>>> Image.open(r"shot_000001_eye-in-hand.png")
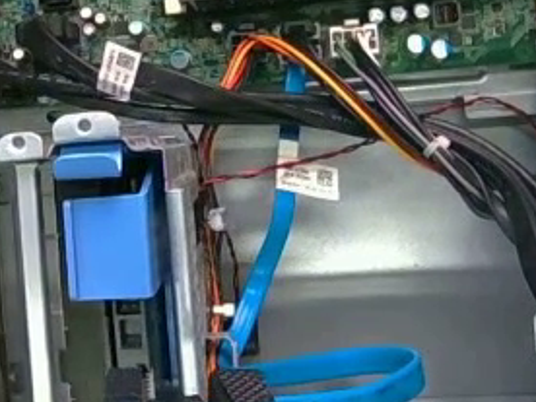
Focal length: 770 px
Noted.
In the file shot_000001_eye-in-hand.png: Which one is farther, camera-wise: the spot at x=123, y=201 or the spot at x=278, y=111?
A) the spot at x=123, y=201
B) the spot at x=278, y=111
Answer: B
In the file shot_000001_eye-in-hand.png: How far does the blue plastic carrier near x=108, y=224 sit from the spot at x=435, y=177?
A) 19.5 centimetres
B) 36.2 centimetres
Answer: A
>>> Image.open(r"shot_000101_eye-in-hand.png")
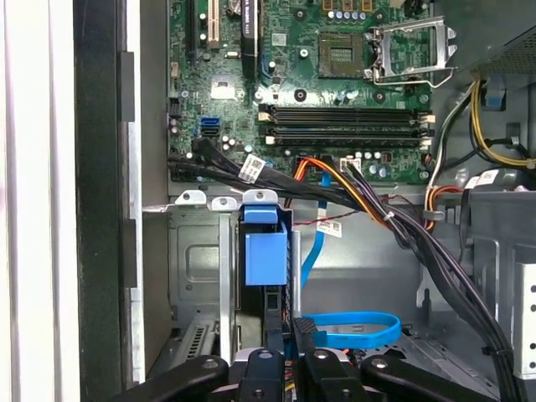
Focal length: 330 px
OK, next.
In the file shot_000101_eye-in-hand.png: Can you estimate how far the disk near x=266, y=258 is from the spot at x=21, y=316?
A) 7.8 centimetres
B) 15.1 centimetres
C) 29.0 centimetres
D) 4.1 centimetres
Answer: C
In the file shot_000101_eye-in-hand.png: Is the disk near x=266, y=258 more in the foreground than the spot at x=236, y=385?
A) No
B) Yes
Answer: A
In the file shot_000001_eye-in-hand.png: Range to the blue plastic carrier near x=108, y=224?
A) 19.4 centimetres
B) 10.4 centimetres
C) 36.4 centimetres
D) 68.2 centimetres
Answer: A
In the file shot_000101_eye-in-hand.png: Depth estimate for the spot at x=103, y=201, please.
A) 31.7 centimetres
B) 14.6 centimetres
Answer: B
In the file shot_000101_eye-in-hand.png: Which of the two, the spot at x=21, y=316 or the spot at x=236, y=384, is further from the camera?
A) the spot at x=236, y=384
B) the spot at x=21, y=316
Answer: B
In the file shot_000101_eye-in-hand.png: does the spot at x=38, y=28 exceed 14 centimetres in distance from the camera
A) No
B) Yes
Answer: B
